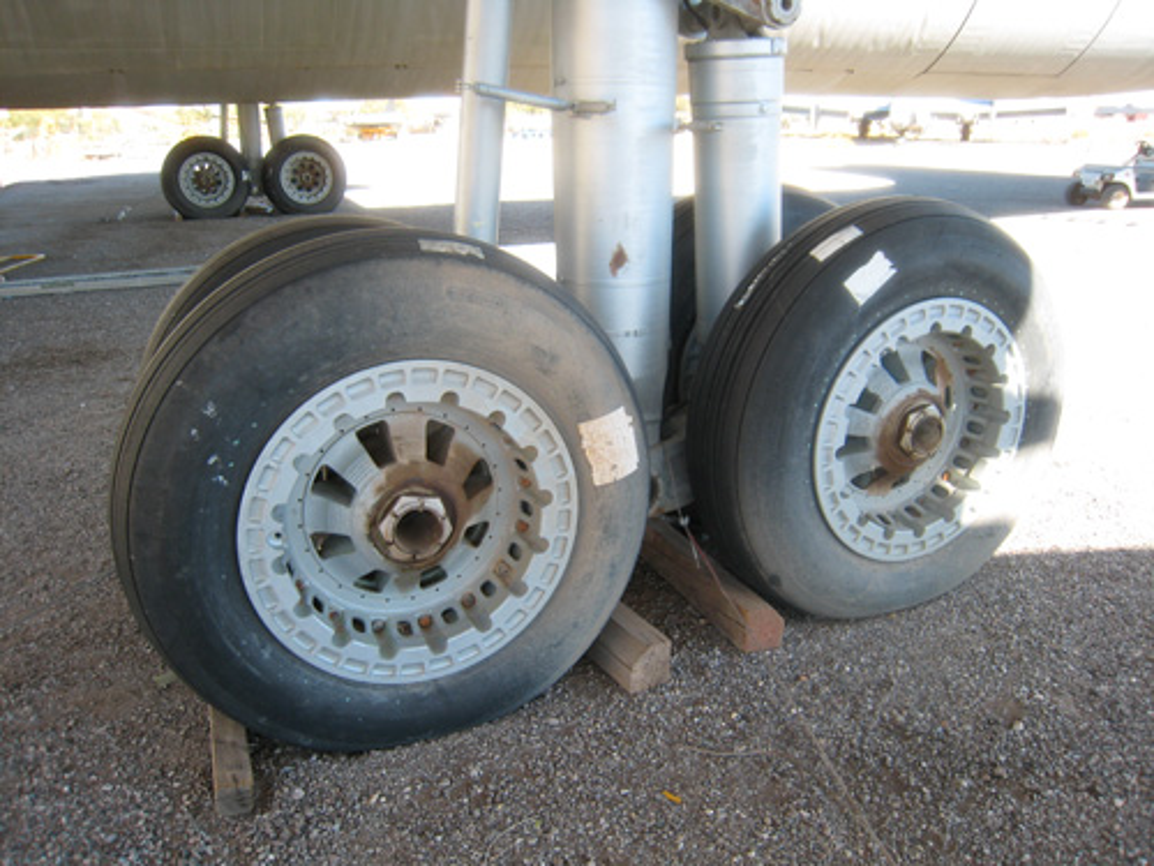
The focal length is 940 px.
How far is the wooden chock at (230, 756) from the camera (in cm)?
182.7
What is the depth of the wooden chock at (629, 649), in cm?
220.7
